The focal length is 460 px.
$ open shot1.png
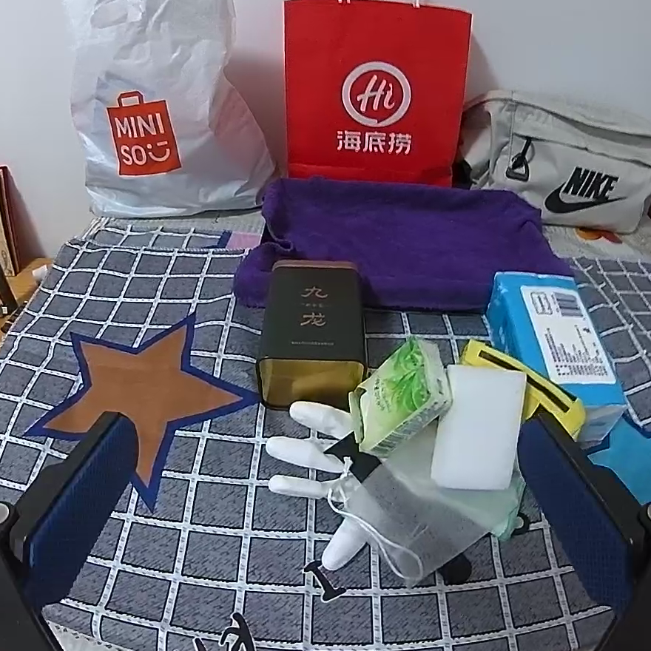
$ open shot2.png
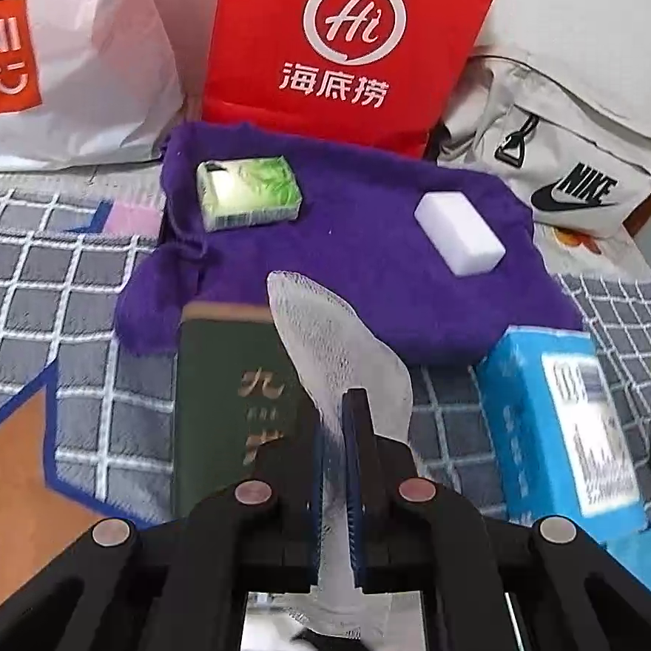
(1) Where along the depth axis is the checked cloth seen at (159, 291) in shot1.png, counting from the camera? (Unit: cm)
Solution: 46.1
